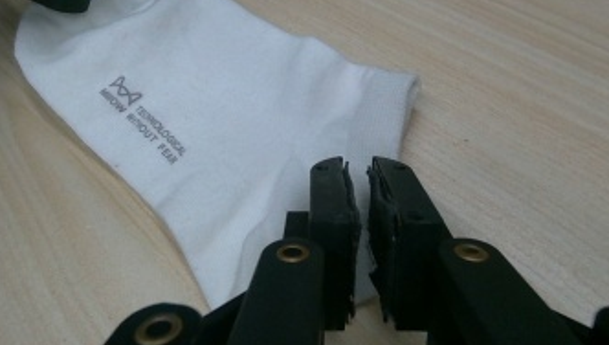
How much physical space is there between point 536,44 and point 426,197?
9.4 cm

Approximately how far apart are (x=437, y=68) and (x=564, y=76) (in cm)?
4.1

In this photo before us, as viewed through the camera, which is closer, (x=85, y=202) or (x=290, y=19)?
(x=85, y=202)

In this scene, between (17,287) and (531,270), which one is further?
(17,287)

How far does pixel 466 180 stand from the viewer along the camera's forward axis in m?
0.116

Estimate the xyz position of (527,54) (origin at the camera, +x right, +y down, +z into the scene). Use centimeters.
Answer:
(7.7, -4.1, 13.3)

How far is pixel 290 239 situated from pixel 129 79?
0.107m

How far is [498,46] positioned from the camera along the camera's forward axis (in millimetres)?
137

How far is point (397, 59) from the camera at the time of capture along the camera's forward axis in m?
0.141

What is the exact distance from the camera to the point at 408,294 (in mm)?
73

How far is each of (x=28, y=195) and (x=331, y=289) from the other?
119 mm

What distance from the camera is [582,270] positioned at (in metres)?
0.100

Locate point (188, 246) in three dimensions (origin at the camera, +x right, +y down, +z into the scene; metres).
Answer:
(-0.034, 0.022, 0.117)

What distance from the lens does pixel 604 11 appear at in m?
0.136

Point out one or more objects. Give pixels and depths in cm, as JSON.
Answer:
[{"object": "sock", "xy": [210, 129], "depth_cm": 13.5}]

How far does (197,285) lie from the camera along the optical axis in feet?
0.377

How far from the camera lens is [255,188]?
0.121 m

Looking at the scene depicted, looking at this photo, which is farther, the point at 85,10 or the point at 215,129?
the point at 85,10
